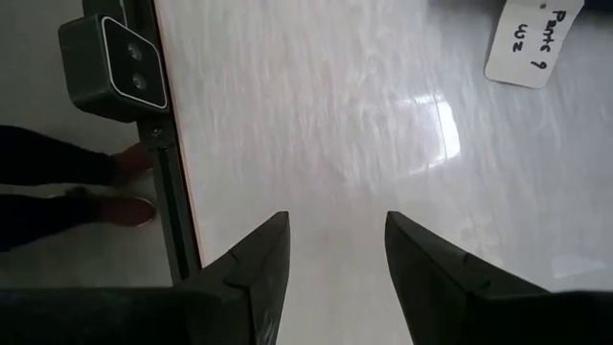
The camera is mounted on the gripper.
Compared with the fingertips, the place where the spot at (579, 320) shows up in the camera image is lower.
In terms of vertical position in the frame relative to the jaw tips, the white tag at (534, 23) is further up.
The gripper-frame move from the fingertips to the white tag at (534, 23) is 128 millimeters to the right, 76 millimeters up and 111 millimeters forward.
